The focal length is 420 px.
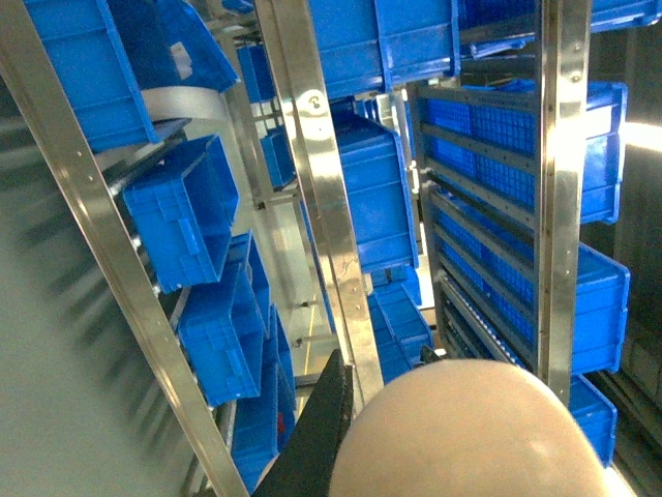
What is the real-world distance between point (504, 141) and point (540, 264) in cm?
42.7

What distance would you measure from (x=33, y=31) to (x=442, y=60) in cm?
83.2

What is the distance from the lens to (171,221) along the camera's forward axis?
110.4cm

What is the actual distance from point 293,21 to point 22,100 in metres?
0.584

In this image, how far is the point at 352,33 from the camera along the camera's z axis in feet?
2.828

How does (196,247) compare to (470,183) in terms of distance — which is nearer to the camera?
(196,247)

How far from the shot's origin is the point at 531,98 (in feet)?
3.407

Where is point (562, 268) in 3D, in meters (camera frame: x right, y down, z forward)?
(0.568, 0.027, 1.060)

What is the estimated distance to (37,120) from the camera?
884 millimetres

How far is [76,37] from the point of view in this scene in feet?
2.773

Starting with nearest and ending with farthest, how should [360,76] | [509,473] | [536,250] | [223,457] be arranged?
[509,473], [360,76], [536,250], [223,457]

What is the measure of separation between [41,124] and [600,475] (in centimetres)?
112.1

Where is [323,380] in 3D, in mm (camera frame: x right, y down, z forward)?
(-4, 26, 89)

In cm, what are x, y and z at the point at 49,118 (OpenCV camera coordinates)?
(-62.6, -30.0, 88.6)

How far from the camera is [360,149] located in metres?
0.951

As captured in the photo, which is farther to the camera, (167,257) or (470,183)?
(470,183)

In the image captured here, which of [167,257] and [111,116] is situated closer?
[111,116]

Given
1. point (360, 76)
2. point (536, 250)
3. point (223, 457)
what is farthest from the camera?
point (223, 457)

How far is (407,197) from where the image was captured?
3.252 ft

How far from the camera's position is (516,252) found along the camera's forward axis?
1269 millimetres

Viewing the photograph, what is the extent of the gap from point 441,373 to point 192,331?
4.067 feet

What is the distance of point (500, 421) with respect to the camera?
68mm

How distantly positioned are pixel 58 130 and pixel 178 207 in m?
0.305
